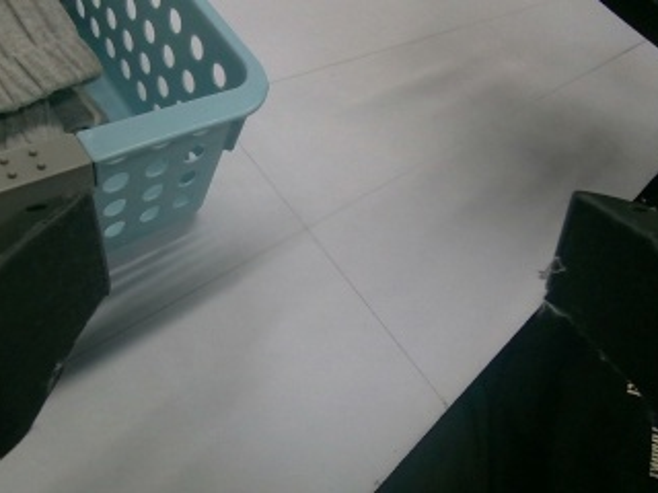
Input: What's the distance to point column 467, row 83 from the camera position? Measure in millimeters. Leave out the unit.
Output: 355
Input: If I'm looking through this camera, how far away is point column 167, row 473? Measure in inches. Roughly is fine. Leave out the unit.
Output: 6
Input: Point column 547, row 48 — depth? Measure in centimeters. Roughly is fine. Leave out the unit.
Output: 44
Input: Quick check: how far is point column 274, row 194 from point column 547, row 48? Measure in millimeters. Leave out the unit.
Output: 359
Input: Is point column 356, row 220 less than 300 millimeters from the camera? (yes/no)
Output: yes
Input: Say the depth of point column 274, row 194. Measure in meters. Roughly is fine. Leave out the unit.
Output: 0.23
